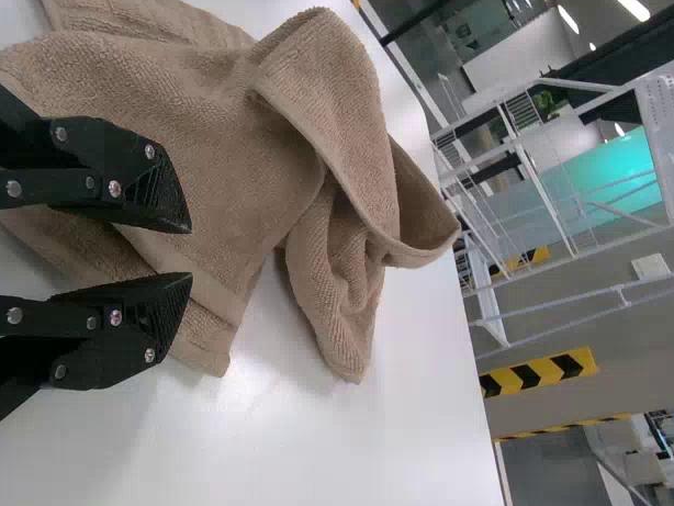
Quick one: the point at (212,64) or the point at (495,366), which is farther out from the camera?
the point at (495,366)
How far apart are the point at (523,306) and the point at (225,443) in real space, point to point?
about 229.6 cm
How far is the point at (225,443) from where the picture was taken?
about 20.9 cm
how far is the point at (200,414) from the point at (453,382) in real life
about 32.8 cm
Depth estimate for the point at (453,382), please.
about 46.4 cm
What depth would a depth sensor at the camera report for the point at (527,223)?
about 237.4 cm
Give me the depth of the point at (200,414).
about 20.4 cm
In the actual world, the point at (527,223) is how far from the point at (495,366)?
about 80.3 cm
